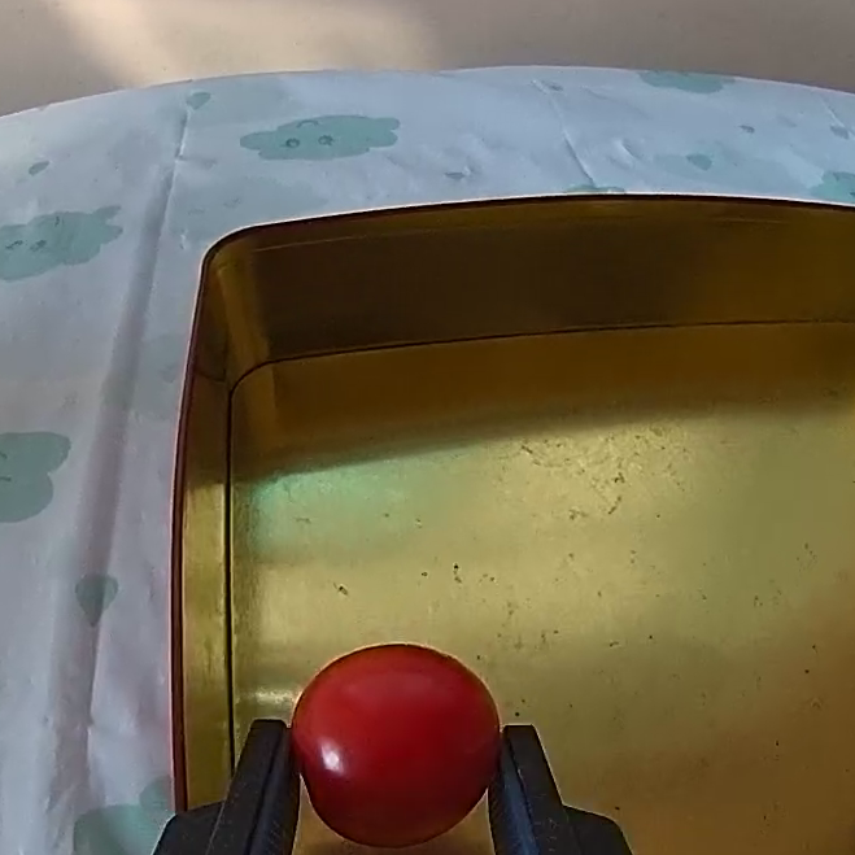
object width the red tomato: 1 in.
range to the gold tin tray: 8 in.
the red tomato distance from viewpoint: 4 in.
